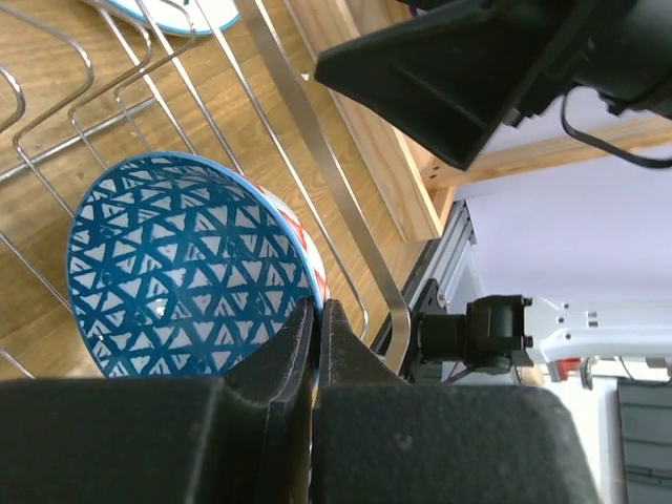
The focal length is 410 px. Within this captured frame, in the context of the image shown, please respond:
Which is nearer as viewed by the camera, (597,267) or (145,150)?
(145,150)

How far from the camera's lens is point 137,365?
0.184 metres

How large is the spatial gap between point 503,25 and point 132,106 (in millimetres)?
224

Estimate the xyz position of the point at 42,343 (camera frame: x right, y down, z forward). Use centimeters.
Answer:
(-15.0, 4.4, 20.6)

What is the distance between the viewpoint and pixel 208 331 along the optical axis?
192 mm

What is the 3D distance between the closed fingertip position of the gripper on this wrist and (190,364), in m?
0.079

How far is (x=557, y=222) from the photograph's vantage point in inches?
28.47

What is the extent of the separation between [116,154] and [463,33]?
20.8cm

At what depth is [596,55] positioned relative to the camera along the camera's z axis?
163 millimetres

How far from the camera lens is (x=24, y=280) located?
0.203 m

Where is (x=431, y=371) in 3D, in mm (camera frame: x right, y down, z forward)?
(126, 155, 559)

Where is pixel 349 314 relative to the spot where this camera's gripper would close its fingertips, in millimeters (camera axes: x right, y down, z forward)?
(17, 42, 286)

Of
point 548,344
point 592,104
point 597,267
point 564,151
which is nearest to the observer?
point 548,344

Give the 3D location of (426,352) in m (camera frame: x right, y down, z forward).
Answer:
(0.114, 0.124, 0.534)

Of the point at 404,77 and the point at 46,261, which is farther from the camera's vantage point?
the point at 46,261

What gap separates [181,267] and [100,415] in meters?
0.168

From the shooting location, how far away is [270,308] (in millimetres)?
184

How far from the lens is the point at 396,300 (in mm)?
296

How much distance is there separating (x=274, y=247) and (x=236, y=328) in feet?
0.144

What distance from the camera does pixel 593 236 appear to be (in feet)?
2.327

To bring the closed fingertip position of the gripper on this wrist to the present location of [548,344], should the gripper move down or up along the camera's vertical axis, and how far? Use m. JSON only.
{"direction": "down", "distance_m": 0.075}

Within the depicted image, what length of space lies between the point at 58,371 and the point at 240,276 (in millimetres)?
114

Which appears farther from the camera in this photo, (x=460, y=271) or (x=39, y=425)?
(x=460, y=271)

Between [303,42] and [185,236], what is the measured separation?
1.044 ft

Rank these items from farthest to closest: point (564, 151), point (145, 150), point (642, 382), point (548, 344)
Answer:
point (642, 382) → point (564, 151) → point (548, 344) → point (145, 150)

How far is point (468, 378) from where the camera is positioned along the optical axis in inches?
20.33

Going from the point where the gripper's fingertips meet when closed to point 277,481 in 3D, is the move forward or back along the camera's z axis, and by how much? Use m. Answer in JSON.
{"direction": "back", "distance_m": 0.087}
